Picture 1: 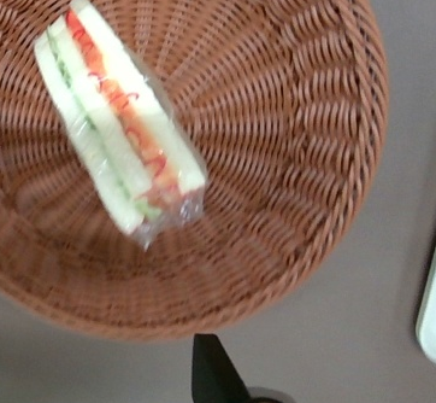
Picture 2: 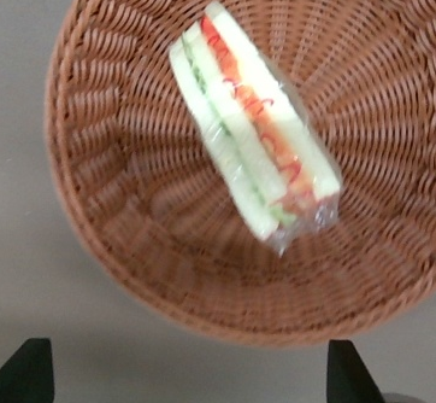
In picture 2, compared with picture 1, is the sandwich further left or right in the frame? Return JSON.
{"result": "right"}

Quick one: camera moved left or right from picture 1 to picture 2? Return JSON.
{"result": "left"}

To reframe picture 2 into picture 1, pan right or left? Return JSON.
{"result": "right"}

